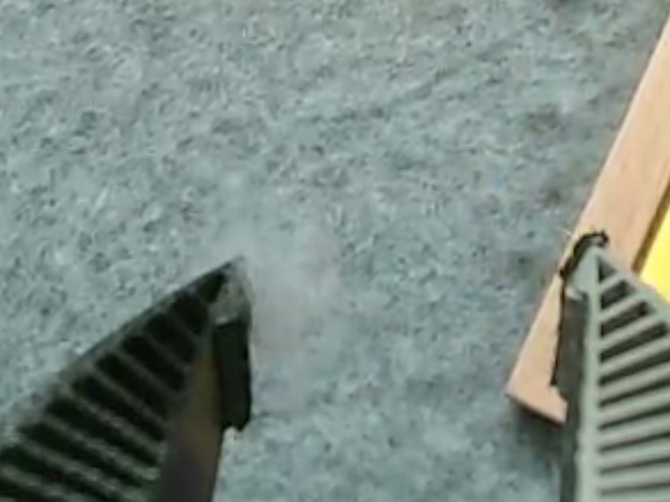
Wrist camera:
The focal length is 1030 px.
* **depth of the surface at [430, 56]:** 182 mm.
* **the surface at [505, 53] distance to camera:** 178 mm.
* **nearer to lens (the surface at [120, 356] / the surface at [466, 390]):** The surface at [120, 356].
